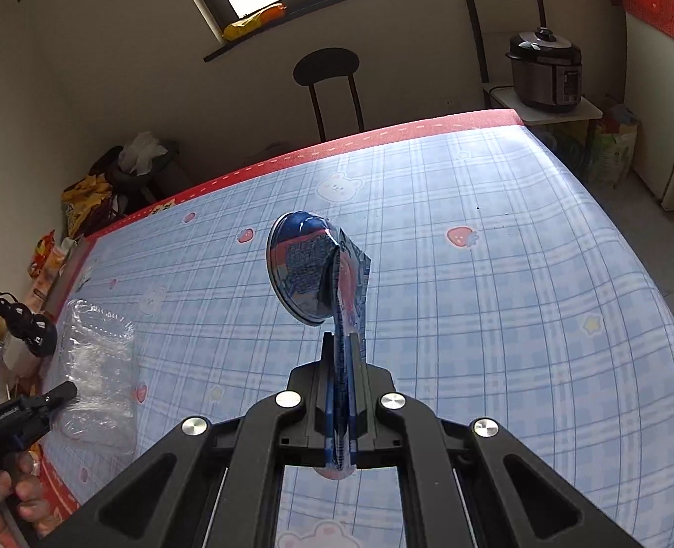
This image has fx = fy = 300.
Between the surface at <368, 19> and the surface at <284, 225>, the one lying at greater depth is the surface at <368, 19>.
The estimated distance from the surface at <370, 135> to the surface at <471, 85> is 0.984 m.
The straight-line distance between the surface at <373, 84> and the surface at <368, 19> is 0.287 m.
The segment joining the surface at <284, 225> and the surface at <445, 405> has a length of 0.168 m.
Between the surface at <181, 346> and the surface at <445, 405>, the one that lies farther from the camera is the surface at <181, 346>.
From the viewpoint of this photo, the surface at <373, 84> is 1.041 m away.
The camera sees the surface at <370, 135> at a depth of 0.423 m.
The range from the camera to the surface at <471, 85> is 1.015 m.
